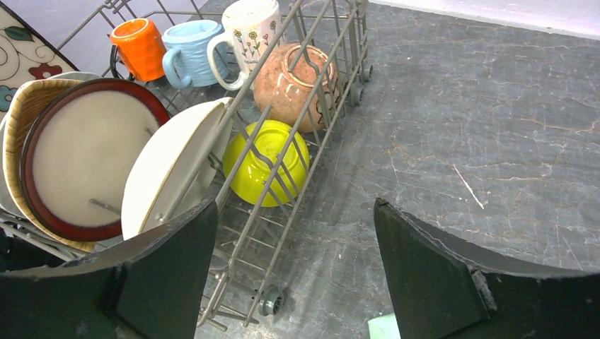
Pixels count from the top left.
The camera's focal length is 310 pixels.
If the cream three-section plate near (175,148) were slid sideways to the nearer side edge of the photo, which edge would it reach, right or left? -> left
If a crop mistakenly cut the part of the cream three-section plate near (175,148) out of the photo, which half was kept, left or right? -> right
